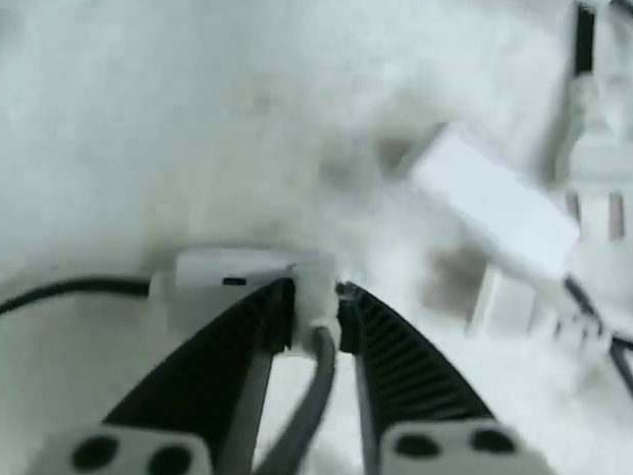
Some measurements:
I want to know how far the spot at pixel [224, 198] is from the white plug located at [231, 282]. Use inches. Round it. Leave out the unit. 1
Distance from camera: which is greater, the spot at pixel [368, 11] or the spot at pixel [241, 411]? spot at pixel [368, 11]
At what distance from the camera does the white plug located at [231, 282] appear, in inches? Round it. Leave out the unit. 6
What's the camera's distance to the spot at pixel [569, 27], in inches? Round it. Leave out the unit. 6
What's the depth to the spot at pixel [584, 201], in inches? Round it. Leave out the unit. 6
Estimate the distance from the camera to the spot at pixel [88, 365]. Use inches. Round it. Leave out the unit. 6
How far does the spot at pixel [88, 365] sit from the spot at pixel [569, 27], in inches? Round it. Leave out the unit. 7
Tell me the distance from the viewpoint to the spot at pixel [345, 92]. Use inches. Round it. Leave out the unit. 6
